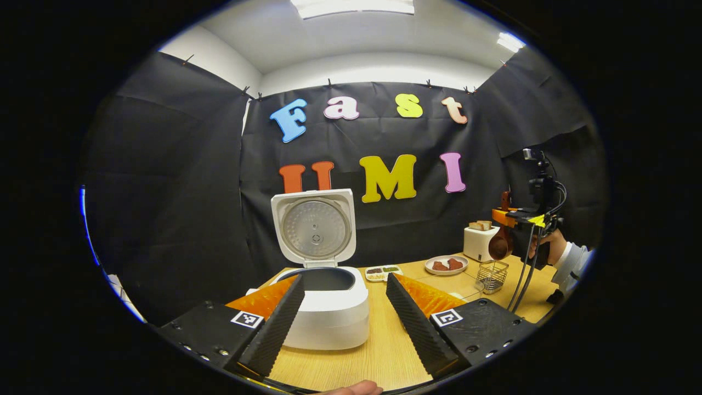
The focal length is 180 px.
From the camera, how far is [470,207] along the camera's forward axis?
1.02m

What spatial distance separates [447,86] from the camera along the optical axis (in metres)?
1.03

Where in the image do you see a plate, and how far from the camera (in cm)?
(446, 265), 67.2 cm

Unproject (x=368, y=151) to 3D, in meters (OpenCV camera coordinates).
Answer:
(0.114, -0.333, 1.005)

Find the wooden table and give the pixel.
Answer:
(384, 351)

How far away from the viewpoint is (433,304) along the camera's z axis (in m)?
0.08

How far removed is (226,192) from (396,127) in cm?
113.5

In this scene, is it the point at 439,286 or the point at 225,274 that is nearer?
the point at 439,286

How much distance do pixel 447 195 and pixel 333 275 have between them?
93.9 centimetres

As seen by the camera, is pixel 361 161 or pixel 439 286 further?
pixel 361 161

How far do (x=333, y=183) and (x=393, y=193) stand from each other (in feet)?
1.19

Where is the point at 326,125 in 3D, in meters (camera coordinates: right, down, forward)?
(-0.151, -0.541, 1.016)

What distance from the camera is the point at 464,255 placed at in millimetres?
748

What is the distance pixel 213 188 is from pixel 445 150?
1.47 m

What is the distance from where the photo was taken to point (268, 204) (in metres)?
0.96

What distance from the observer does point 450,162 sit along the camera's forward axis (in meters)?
1.02

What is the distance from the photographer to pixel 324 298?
0.26 m

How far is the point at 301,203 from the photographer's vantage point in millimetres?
465

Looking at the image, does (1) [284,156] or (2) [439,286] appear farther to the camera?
(1) [284,156]

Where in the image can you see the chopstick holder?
(491, 276)

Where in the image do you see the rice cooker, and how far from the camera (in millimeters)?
(329, 307), 228 millimeters
